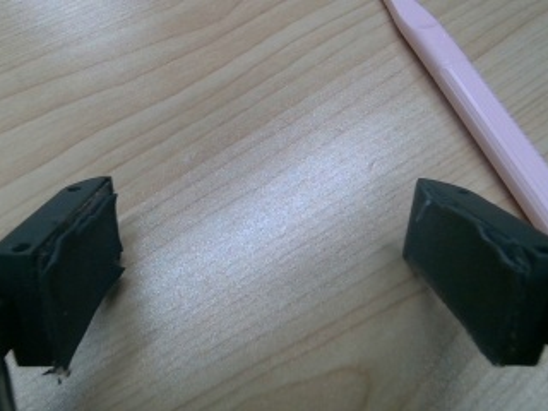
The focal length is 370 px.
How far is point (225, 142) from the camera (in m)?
0.119
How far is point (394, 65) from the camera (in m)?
0.134
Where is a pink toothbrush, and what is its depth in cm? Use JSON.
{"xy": [499, 141], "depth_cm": 11.7}
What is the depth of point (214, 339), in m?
0.095
